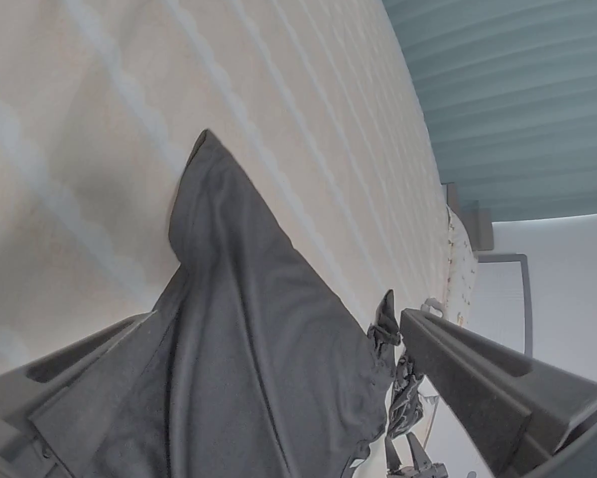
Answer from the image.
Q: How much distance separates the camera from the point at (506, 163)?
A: Maybe 1273 mm.
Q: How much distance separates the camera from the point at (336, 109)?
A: Maybe 340 mm.
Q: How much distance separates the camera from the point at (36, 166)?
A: Maybe 92 mm.
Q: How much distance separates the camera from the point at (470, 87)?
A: Maybe 1041 mm.
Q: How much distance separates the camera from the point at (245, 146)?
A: Maybe 210 mm.
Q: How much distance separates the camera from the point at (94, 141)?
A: Maybe 115 mm.
